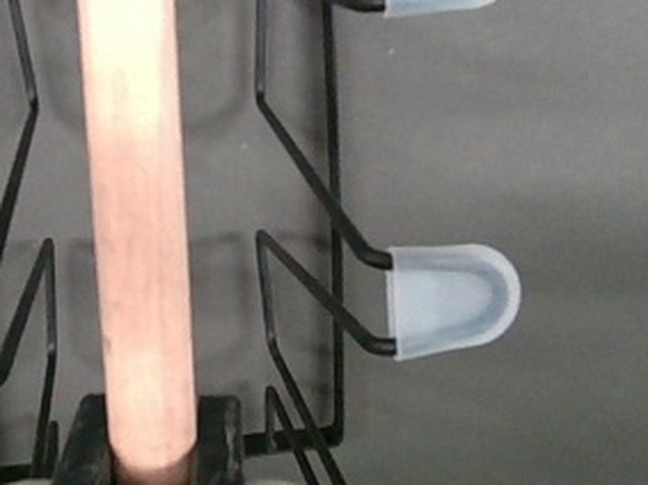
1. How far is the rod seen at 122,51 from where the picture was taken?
About 5 inches
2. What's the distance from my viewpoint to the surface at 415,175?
About 13 inches
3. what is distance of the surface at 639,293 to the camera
About 14 inches
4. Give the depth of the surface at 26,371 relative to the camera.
About 12 inches
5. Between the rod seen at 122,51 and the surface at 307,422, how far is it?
About 10 inches
